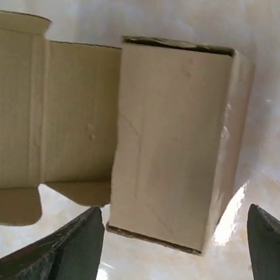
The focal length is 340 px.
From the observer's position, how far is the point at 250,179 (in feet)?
0.858

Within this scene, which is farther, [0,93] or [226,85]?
[0,93]

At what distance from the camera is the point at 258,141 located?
0.837 feet

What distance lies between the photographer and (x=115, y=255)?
329 mm

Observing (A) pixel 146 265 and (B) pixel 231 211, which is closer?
(B) pixel 231 211

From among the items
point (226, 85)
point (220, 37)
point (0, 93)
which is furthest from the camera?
point (220, 37)

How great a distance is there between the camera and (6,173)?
9.45 inches

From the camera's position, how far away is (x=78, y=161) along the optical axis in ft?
0.824

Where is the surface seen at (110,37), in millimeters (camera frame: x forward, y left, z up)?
(299, 23, 86)

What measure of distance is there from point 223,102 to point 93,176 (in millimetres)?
126

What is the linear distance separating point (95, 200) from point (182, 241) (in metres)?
0.074

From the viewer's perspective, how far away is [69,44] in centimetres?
22.7

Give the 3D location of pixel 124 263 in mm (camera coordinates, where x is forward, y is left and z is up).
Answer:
(326, 15, -120)

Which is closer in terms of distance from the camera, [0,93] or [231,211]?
[0,93]

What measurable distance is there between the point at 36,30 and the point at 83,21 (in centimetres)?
10.1

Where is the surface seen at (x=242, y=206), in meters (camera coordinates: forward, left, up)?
(0.267, -0.084, -0.055)

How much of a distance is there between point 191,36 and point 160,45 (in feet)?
0.336

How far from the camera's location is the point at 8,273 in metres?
0.080

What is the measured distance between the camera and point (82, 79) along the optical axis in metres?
0.235

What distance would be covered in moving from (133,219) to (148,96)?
71mm

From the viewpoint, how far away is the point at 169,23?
0.275m

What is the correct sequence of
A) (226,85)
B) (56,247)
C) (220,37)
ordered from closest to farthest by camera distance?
(56,247), (226,85), (220,37)

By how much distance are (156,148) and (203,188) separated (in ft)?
0.109
